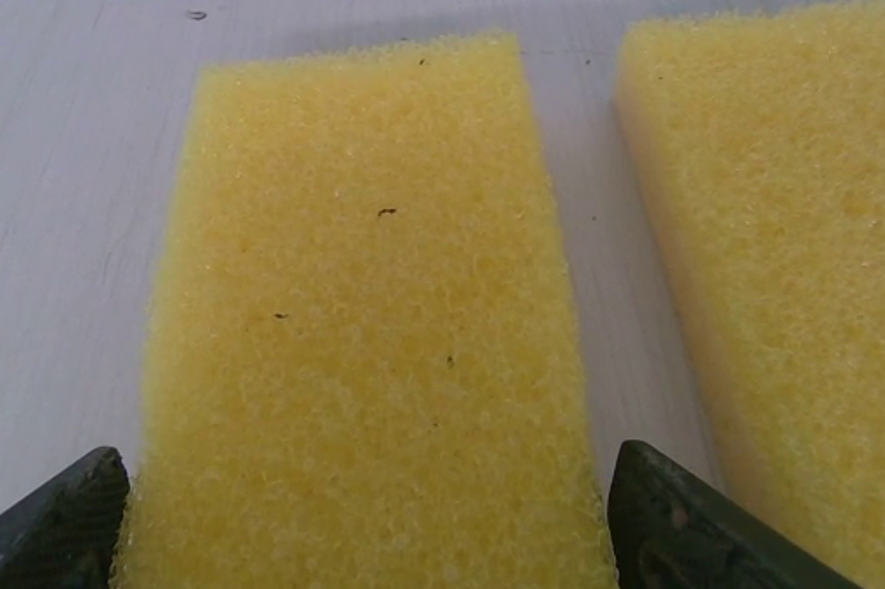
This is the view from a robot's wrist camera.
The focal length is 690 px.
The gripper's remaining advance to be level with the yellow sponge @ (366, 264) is 0.026 m.
